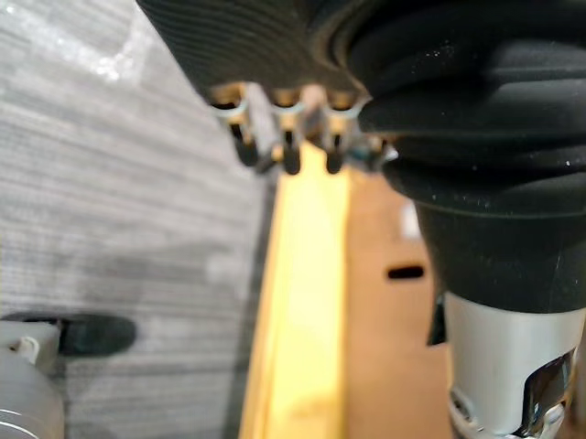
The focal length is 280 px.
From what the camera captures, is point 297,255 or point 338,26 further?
point 297,255

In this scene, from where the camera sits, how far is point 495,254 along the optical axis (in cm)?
5.8

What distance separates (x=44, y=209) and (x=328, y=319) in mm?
501

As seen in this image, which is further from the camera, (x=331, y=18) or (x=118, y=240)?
(x=118, y=240)

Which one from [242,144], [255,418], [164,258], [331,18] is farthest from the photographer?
[164,258]

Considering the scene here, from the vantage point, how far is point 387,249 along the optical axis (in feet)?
1.602

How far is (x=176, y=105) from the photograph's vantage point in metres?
0.608

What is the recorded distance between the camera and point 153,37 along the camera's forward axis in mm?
607

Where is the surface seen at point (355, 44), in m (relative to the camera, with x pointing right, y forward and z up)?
(0.013, 0.064, 0.043)

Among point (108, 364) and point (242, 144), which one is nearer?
point (242, 144)

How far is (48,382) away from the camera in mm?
222

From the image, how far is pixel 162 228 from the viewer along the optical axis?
21.29 inches

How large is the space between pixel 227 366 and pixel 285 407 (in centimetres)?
19.6

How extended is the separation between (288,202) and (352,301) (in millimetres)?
222

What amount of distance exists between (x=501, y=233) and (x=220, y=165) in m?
0.647

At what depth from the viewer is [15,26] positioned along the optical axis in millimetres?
455

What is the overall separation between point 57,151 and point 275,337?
1.566ft

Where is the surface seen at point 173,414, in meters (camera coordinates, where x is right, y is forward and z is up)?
(-0.227, 0.494, -0.332)

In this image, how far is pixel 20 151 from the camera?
433 mm

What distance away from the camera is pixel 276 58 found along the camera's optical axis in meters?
0.085

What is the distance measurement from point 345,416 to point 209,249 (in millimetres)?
404

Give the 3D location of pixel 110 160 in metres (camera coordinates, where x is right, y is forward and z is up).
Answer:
(-0.351, 0.509, 0.126)

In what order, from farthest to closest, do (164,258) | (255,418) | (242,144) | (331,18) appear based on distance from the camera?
(164,258) > (255,418) > (242,144) > (331,18)
